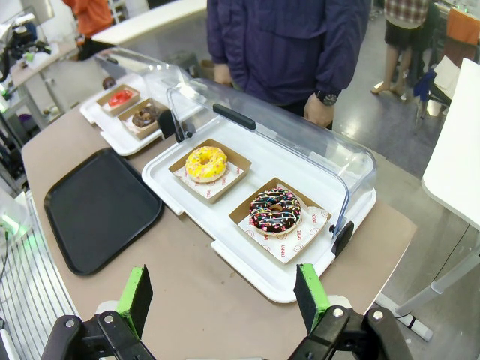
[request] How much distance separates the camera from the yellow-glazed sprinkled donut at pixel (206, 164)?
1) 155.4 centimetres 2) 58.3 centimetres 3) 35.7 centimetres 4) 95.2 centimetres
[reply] 2
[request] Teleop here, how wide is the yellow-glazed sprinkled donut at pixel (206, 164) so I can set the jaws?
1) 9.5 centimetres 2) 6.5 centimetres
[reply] 1
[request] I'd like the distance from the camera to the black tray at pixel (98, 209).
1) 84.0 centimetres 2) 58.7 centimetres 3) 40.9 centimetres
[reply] 2
